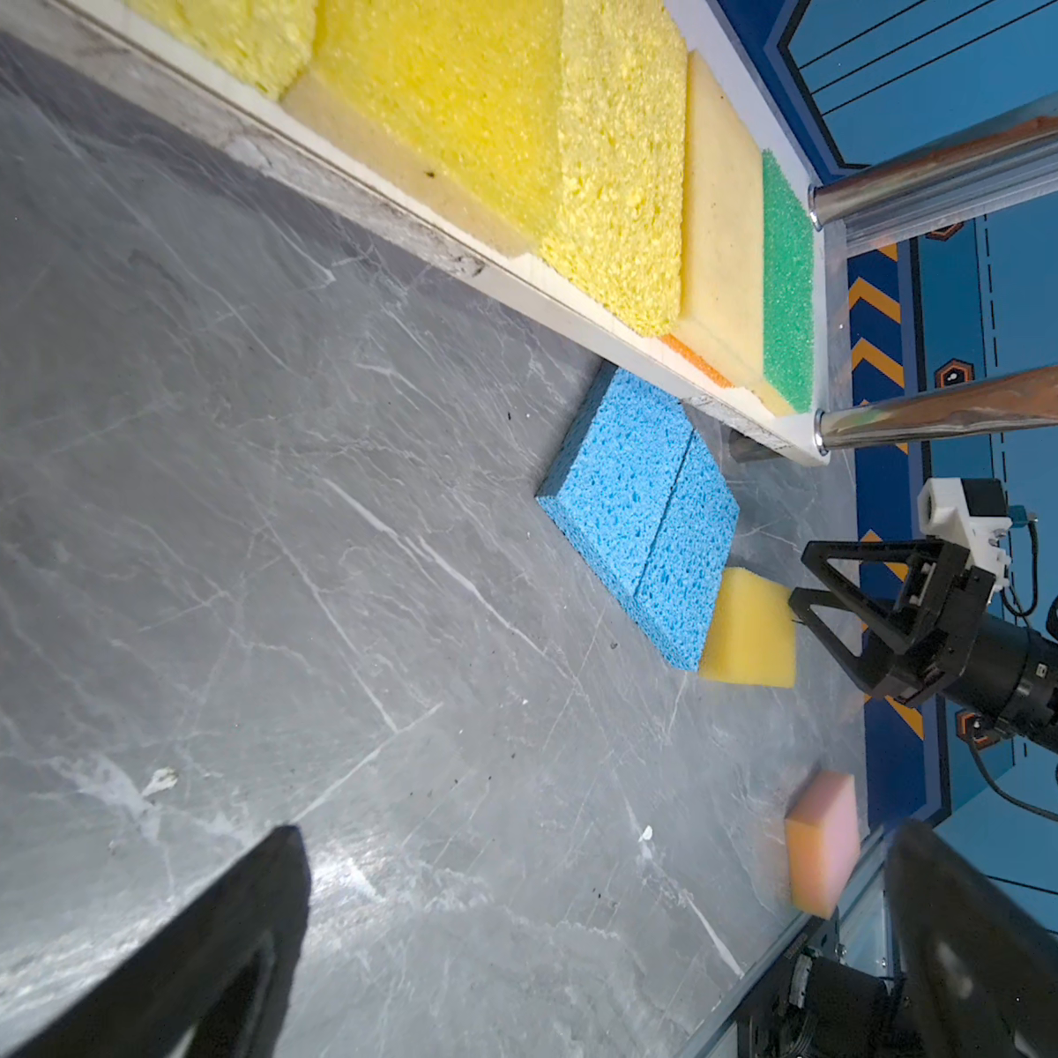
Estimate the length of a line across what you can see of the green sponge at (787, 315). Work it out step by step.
Physical size: about 12.2 cm
Edge pixels: (785, 414), (790, 184)
Size in pixels = sqrt((790 - 785)^2 + (414 - 184)^2) = 230 px
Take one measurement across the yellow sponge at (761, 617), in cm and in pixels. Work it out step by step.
Physical size: about 7.2 cm
Edge pixels: (745, 683), (770, 581)
Size in pixels = sqrt((770 - 745)^2 + (683 - 581)^2) = 105 px
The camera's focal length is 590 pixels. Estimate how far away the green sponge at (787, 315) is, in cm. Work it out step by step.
Depth = focal length * physical size / size in pixels = 590 * 12.2 / 230 = 31.3 cm
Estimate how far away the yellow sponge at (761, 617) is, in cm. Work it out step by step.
Depth = focal length * physical size / size in pixels = 590 * 7.2 / 105 = 40.5 cm
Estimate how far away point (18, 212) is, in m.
0.143
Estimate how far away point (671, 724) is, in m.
0.362
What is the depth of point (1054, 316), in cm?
68.7
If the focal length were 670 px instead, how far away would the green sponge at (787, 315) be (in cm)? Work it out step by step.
Depth = focal length * physical size / size in pixels = 670 * 12.2 / 230 = 35.5 cm
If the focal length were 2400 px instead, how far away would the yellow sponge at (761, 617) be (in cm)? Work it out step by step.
Depth = focal length * physical size / size in pixels = 2400 * 7.2 / 105 = 164.6 cm
